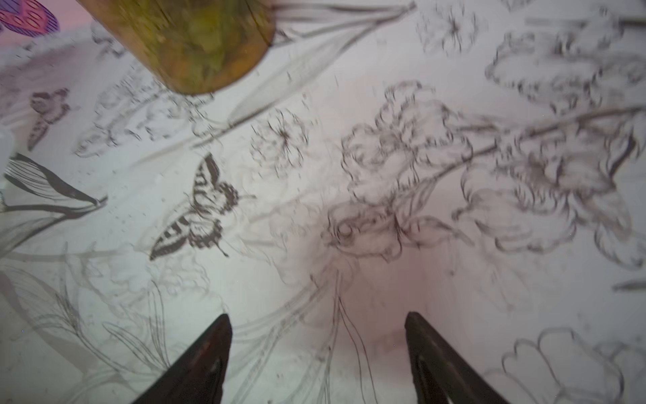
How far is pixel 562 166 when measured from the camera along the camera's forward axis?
14.6cm

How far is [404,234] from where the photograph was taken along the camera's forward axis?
149 millimetres

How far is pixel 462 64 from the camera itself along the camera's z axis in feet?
0.612

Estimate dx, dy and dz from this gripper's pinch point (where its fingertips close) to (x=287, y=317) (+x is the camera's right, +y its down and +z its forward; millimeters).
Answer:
(-20, 20, 50)

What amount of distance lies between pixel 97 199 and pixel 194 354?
21.7 cm

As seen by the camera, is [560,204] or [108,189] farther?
[108,189]

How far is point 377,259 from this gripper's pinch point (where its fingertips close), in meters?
0.066

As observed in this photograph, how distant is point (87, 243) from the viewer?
0.632 feet

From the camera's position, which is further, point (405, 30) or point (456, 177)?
point (405, 30)

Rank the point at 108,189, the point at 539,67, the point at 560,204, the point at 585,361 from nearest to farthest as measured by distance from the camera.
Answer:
the point at 585,361, the point at 560,204, the point at 539,67, the point at 108,189

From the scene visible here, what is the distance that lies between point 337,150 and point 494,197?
0.110m

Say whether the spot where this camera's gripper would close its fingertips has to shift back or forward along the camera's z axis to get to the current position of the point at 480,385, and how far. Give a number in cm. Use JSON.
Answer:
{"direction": "back", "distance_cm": 3.4}

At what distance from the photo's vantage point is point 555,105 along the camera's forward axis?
0.160 metres

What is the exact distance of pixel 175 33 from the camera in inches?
7.36

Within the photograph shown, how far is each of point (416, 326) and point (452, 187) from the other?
10.2 cm

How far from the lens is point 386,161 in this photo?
0.169 m

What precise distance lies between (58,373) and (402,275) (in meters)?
0.245

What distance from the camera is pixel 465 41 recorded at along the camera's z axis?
19.4 cm

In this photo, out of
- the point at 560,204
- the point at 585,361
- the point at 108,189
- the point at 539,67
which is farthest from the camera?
the point at 108,189

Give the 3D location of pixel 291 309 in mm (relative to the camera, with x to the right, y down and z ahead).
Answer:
(-16, 67, 146)

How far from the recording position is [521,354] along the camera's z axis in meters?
0.119

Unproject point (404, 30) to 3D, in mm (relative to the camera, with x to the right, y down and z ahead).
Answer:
(81, -145, 211)

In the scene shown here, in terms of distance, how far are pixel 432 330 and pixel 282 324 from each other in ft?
0.308

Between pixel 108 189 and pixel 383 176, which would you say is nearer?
pixel 383 176

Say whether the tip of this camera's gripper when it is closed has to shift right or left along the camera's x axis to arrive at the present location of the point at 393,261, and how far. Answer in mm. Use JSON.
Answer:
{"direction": "right", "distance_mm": 48}

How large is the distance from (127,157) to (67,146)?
85 millimetres

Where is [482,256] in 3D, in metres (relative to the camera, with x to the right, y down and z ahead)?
(0.100, 0.033, 0.137)
